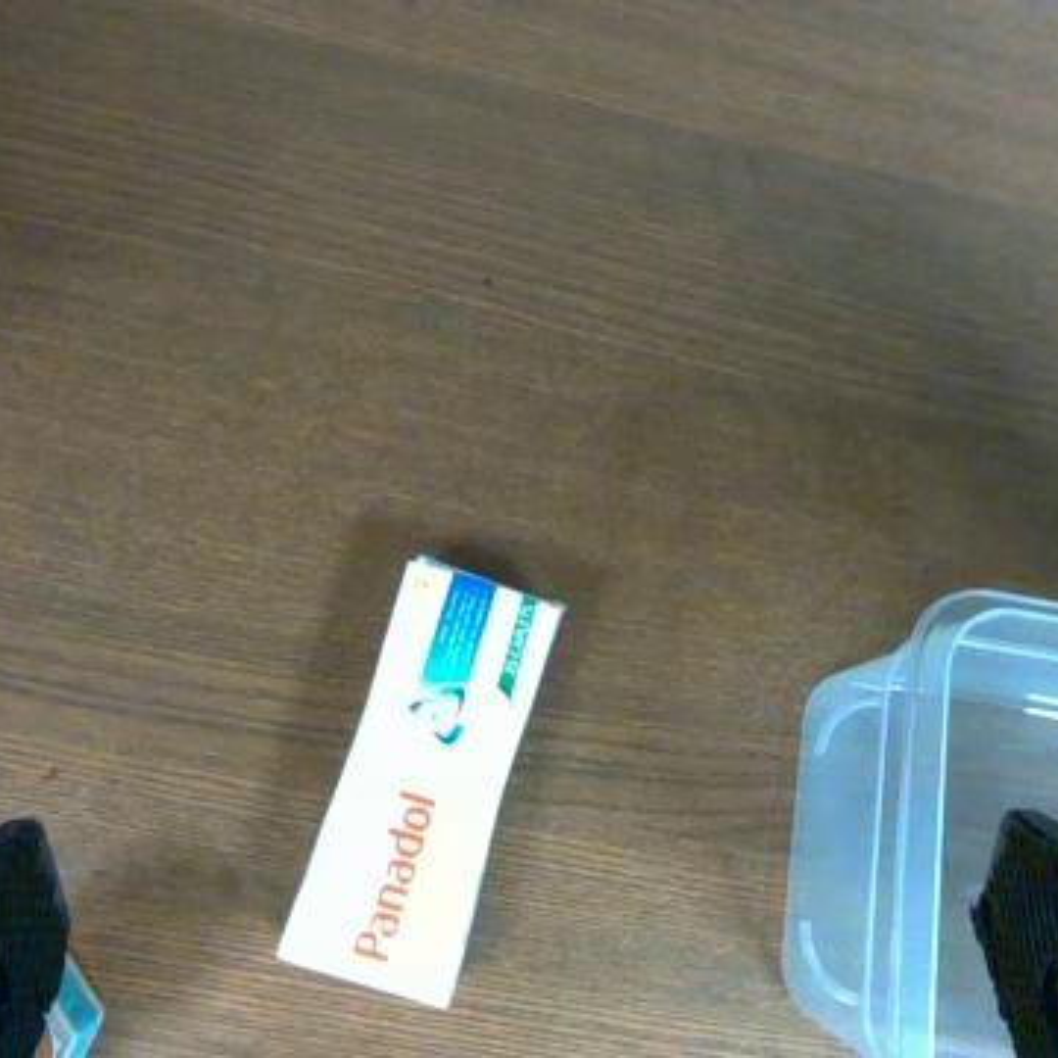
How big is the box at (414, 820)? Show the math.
True size ≈ 12.0 cm
Endpoints: (361, 982), (493, 586)
Size in pixels = √((493 - 361)² + (982 - 586)²) = 417 px
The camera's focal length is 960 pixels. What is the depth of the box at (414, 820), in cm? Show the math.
Distance from the camera = focal length × true size / size in pixels = 960 × 12.0 / 417 = 27.6 cm
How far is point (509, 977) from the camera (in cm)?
29.7
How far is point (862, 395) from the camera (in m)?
0.370
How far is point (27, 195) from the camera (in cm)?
34.4
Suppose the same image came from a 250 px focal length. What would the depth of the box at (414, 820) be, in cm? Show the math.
Distance from the camera = focal length × true size / size in pixels = 250 × 12.0 / 417 = 7.2 cm
